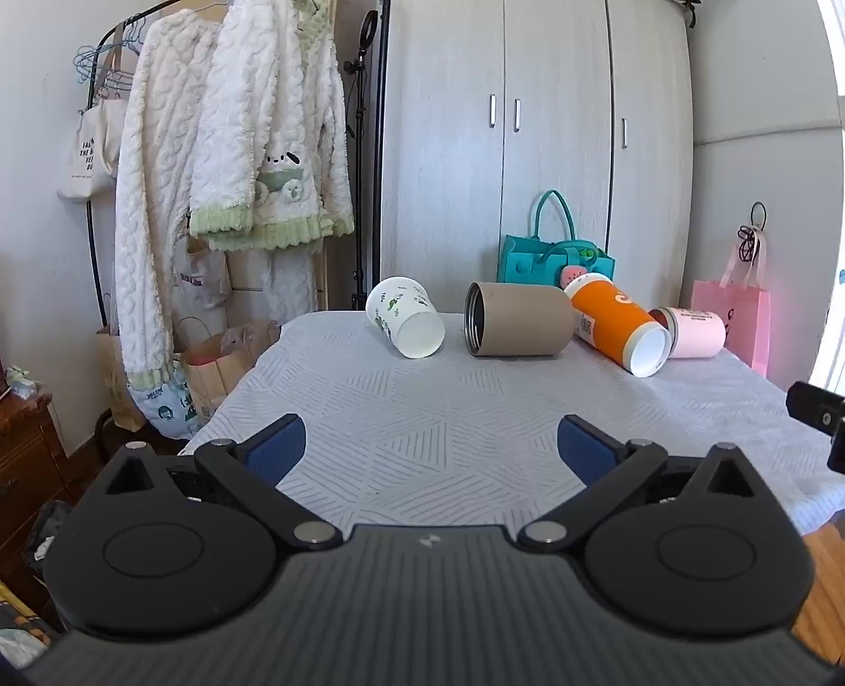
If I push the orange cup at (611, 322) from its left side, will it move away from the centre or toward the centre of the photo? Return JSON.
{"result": "away from the centre"}
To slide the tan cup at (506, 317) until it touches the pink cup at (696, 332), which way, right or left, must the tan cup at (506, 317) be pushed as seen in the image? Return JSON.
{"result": "right"}
